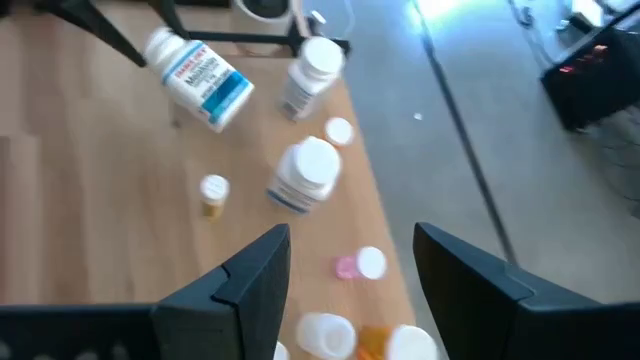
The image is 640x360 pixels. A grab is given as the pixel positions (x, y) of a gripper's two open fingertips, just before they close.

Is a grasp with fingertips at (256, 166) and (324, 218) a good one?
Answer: No

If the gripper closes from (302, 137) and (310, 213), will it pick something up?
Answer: Yes

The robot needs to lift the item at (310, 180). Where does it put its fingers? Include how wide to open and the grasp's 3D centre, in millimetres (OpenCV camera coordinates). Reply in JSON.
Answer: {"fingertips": [[274, 148], [337, 201]], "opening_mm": 71, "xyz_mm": [-18, -5, 281]}

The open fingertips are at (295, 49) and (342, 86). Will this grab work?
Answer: Yes

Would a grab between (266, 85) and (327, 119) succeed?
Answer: No

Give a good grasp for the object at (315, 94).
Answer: [[282, 58], [340, 91]]

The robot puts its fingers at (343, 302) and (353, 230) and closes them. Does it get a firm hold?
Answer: Yes

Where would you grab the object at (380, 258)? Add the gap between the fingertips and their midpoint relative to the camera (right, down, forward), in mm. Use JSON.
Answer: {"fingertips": [[350, 240], [362, 293]], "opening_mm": 48, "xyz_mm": [28, 78, 295]}

